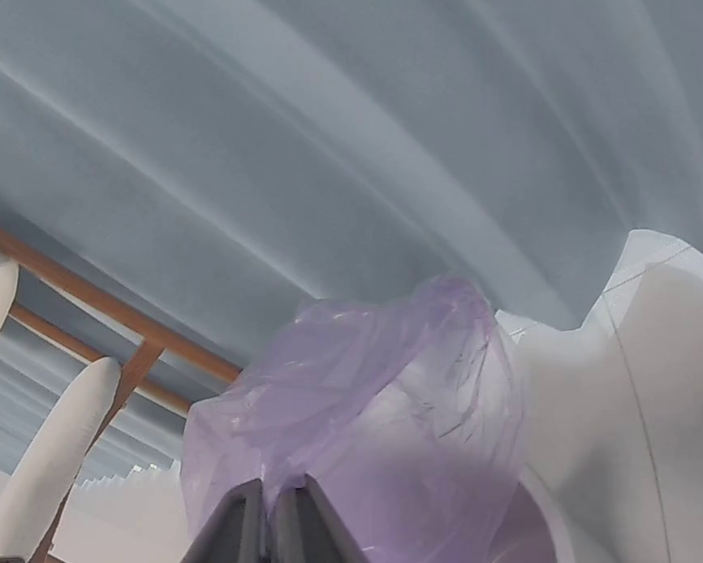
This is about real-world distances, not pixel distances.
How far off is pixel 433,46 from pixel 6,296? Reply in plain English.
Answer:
70.6 centimetres
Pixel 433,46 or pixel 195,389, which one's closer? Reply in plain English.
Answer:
It looks like pixel 433,46 is nearer.
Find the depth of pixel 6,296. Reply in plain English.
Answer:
Its depth is about 54.5 centimetres.
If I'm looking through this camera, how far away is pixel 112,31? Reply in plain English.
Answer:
About 30.8 centimetres from the camera.
